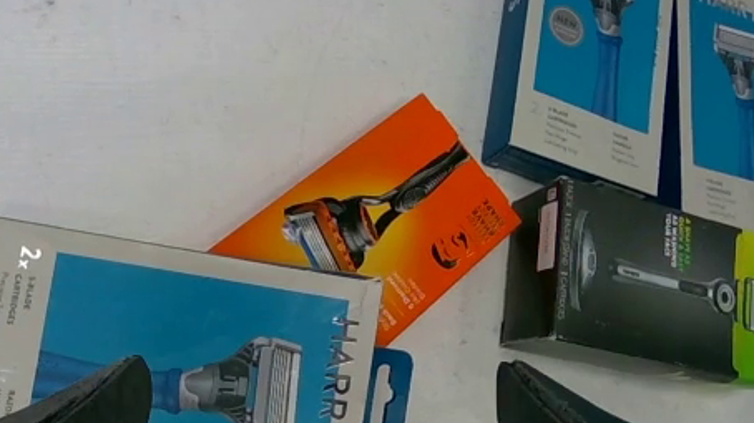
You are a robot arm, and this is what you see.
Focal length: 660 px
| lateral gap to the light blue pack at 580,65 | Right by 150 mm. |
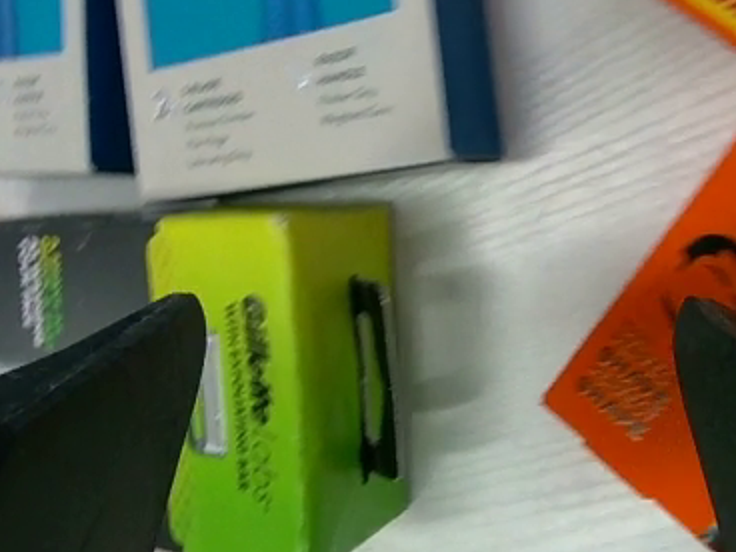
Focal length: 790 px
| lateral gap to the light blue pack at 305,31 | Left by 34 mm. |
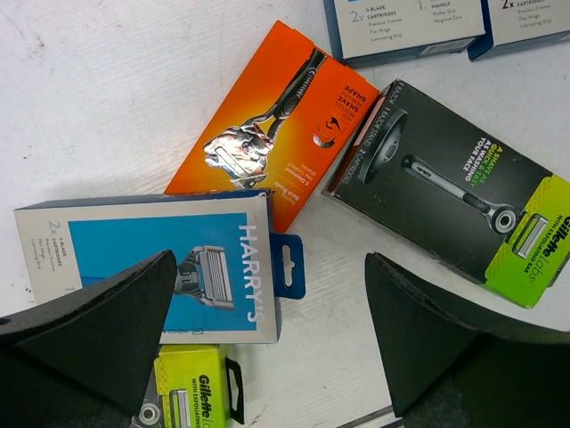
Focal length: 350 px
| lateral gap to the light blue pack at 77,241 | Left by 147 mm. |
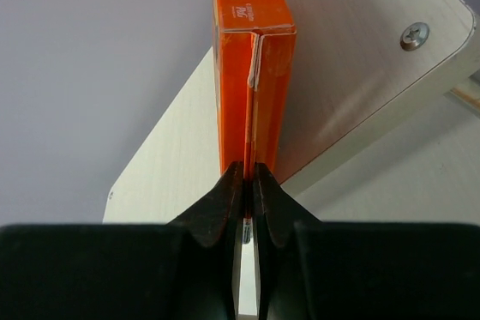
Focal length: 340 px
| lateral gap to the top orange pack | Right by 4 mm. |
